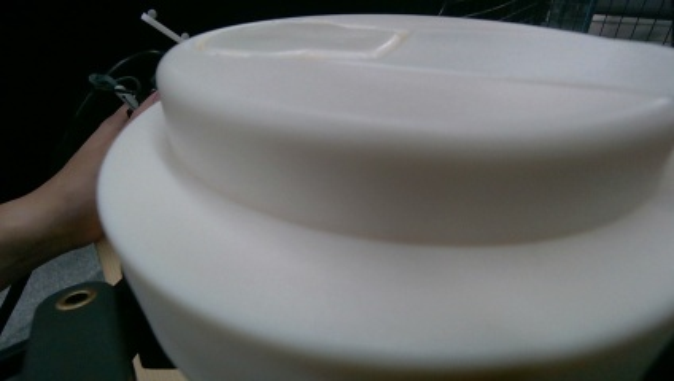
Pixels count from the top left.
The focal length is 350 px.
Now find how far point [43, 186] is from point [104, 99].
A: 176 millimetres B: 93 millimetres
B: 93 millimetres
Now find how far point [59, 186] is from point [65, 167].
18 millimetres
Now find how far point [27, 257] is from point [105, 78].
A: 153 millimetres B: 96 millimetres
A: 153 millimetres
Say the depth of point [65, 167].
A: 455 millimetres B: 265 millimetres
B: 265 millimetres
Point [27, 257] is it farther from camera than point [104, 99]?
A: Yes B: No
B: No
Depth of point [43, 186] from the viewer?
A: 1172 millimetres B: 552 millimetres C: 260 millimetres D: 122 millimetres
C: 260 millimetres
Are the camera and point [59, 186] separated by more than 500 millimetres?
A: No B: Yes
A: No
